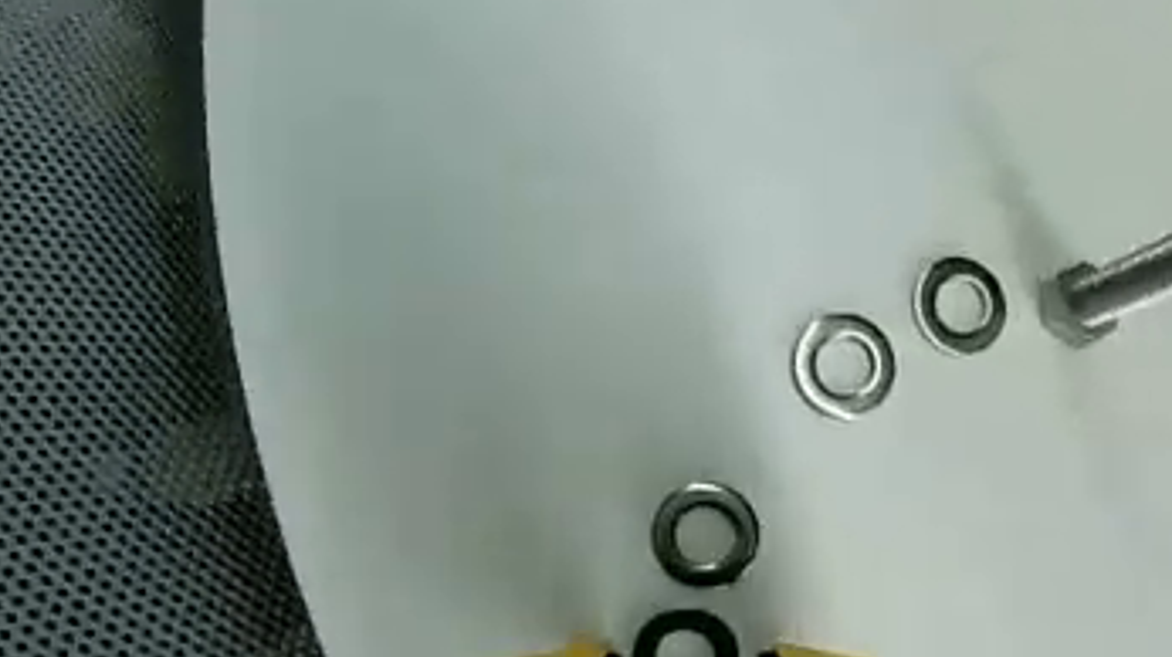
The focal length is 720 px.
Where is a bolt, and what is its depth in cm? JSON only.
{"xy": [1085, 303], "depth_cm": 12.3}
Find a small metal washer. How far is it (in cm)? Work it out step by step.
Pixel: (828, 330)
Endpoints: (806, 328), (880, 402)
Apparent size = √((880 - 806)² + (402 - 328)²) = 105 px
Real size ≈ 2.0 cm
Distance = focal length × real size / apparent size = 720 × 2.0 / 105 = 13.7 cm
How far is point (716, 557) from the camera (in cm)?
12.7
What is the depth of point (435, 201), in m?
0.140
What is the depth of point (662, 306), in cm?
13.5
